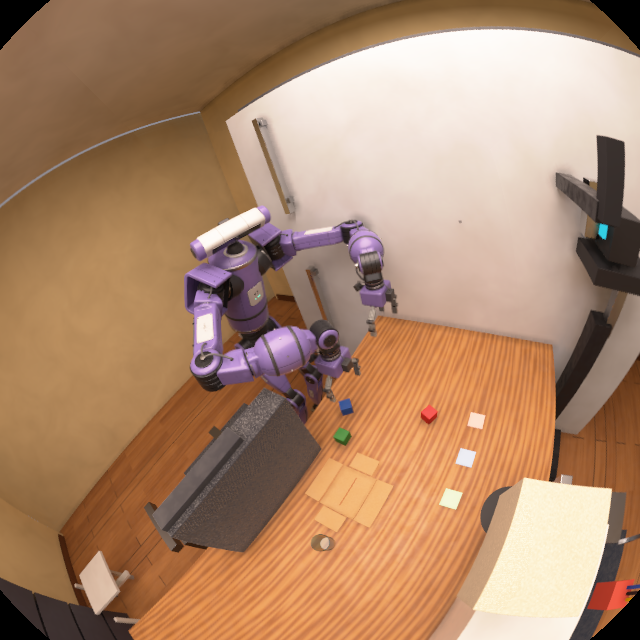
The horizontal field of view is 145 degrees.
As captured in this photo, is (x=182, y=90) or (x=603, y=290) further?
(x=182, y=90)

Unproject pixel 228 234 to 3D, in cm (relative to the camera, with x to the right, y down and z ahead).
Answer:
(-33.0, -30.8, 83.4)

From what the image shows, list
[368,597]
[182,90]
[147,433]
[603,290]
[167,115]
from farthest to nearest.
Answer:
[147,433]
[167,115]
[182,90]
[603,290]
[368,597]

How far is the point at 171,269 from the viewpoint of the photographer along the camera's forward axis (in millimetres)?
2283

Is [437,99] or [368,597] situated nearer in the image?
[368,597]

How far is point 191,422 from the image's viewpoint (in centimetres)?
207.8

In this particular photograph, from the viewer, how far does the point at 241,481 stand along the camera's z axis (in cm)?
54.8

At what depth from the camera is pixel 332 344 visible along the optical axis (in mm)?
701

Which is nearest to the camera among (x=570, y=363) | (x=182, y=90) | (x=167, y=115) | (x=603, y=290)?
(x=603, y=290)

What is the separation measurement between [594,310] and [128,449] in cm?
372.5

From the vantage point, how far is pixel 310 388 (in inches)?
62.31

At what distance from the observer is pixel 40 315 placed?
120.9 cm

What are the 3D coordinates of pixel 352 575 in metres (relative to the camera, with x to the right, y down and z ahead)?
(0.094, 0.743, 0.459)

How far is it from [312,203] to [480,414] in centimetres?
115.5

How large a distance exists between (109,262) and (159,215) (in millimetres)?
696

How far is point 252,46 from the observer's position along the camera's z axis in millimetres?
986

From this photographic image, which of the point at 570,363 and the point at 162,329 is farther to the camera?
the point at 162,329

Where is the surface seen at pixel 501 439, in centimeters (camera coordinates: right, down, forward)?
(62.4, 41.1, 64.2)

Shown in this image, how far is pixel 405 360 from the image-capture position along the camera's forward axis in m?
1.07

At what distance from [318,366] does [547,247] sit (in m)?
0.94

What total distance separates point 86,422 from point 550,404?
11.246 feet

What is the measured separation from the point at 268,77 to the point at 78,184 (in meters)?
1.92

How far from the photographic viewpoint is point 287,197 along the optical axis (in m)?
1.14
